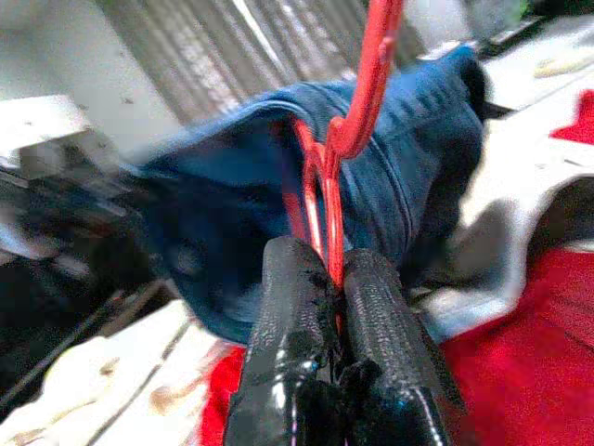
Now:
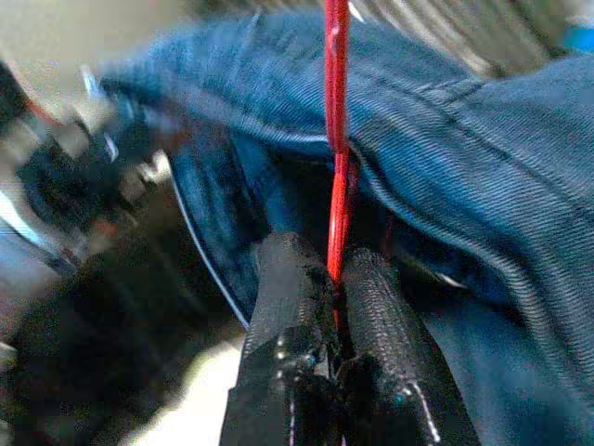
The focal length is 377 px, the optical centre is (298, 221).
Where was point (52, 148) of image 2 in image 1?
out of view
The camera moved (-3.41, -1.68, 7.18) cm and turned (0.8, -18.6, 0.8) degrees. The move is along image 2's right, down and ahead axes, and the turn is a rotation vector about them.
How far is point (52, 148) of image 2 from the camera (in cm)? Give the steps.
Match in image 1: out of view, so can't triangulate
Depth by eye: about 18.2 cm
